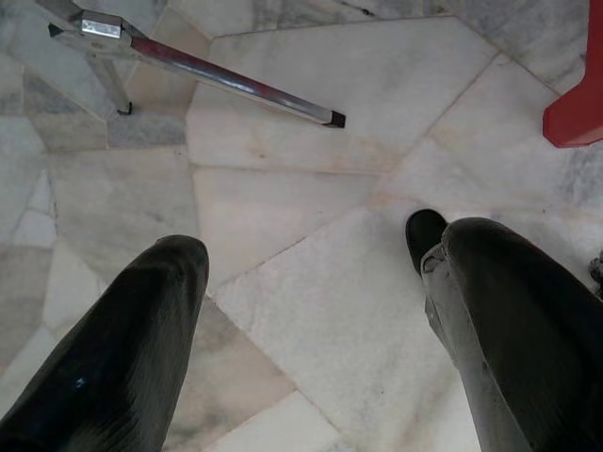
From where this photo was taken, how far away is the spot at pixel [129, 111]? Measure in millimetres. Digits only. 719
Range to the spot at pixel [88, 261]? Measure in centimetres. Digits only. 76.2
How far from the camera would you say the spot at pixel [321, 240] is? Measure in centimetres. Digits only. 66.5
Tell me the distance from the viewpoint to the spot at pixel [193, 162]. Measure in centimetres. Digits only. 70.7
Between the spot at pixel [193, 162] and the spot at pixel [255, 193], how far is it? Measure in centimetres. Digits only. 13.4
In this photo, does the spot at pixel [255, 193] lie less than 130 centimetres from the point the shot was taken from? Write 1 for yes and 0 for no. 1
